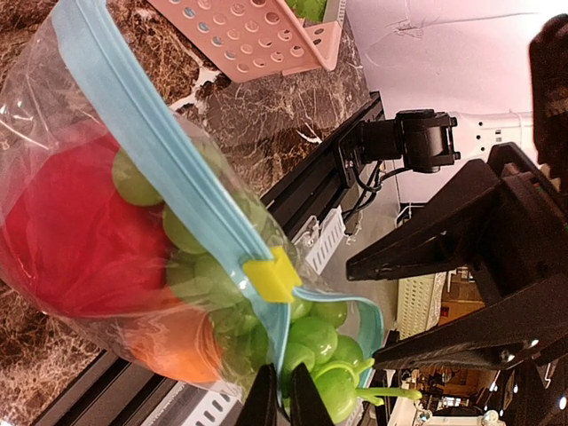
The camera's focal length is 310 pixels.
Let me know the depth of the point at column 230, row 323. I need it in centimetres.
9.0

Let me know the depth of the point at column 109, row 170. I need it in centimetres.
8.1

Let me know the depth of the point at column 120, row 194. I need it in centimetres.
8.1

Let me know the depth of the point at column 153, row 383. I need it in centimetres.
16.5

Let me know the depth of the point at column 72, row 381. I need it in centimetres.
12.2

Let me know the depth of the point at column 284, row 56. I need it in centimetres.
18.5

